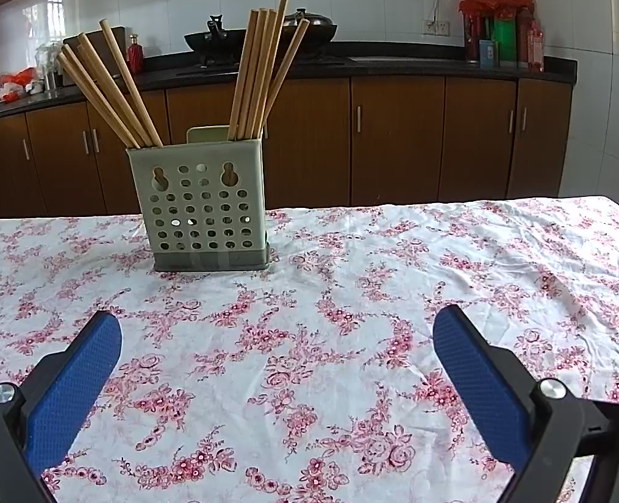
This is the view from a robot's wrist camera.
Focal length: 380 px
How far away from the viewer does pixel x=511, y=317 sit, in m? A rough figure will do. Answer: approximately 0.30 metres
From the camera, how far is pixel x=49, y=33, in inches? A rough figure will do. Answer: approximately 59 inches
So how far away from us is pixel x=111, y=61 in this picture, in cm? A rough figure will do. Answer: approximately 158 centimetres
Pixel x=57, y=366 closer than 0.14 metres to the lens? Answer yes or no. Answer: yes
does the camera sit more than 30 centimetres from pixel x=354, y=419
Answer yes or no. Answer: no
